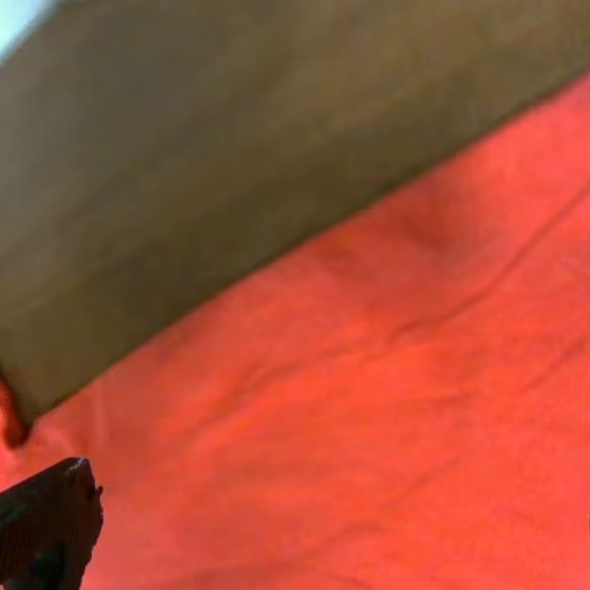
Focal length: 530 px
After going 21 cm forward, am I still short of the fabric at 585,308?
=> no
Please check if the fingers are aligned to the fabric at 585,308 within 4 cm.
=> no
